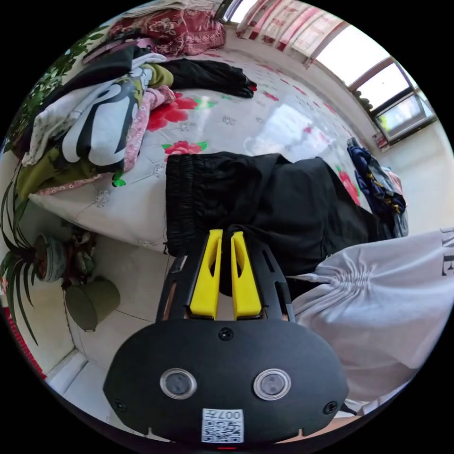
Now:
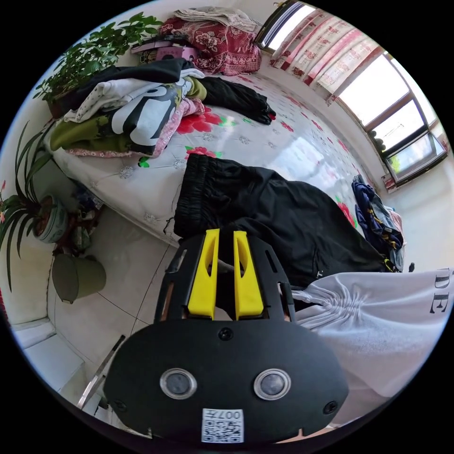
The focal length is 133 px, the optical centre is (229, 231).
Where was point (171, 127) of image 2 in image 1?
[139, 127]
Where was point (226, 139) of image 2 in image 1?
[207, 123]
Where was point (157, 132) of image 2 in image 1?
[121, 142]
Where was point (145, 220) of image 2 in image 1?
[140, 245]
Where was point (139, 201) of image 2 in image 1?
[126, 228]
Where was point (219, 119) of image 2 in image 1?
[194, 103]
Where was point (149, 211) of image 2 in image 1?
[141, 237]
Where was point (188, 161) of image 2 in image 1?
[168, 169]
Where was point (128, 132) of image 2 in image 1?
[85, 156]
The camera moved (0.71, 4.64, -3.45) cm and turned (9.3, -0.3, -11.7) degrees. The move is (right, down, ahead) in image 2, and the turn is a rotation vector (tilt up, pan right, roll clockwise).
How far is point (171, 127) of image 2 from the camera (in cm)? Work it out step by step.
Same point in image 1: (139, 127)
Lens distortion: too large to triangulate
Depth ≈ 22.8 cm
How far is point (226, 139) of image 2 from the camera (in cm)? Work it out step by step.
Same point in image 1: (207, 123)
Lens distortion: too large to triangulate
Depth ≈ 32.3 cm
